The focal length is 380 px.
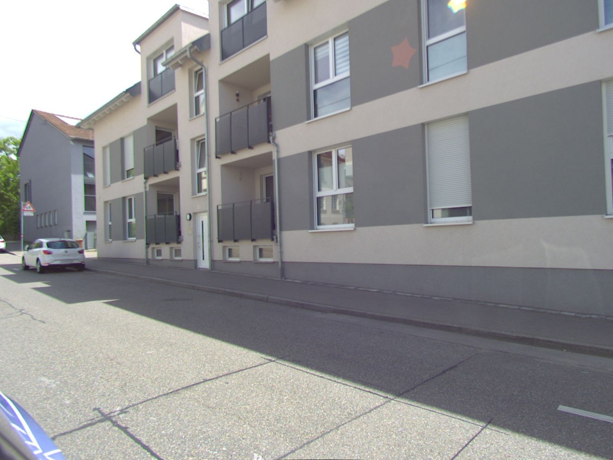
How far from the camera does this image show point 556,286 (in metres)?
6.30

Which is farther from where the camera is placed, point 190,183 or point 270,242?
point 190,183

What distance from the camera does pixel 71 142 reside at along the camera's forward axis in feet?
105

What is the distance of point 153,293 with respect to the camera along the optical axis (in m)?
10.8

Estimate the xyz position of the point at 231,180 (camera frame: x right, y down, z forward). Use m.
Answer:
(-2.64, -1.71, 13.70)

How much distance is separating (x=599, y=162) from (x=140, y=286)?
39.4 ft

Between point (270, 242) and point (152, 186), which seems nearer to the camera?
point (270, 242)

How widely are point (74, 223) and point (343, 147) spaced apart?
2951 centimetres

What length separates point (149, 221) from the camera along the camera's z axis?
56.9ft

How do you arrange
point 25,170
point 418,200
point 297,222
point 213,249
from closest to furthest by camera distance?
point 418,200 < point 297,222 < point 213,249 < point 25,170

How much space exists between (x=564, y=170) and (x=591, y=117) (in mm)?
877

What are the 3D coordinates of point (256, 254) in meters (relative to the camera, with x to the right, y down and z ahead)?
(-1.59, 0.75, 12.18)

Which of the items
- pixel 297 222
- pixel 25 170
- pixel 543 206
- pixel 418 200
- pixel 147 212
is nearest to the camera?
pixel 543 206

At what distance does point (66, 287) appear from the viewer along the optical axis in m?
12.3

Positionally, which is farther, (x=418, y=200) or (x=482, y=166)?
(x=418, y=200)

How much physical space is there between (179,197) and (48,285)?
22.9 feet

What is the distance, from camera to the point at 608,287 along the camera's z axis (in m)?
5.85

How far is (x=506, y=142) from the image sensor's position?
22.4ft

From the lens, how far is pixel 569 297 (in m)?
6.21

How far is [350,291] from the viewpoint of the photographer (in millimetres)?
9132

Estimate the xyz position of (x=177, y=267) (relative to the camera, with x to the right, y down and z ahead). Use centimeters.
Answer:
(-520, 146, 1568)

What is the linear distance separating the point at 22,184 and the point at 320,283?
47.8 m

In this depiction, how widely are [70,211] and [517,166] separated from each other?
34031mm
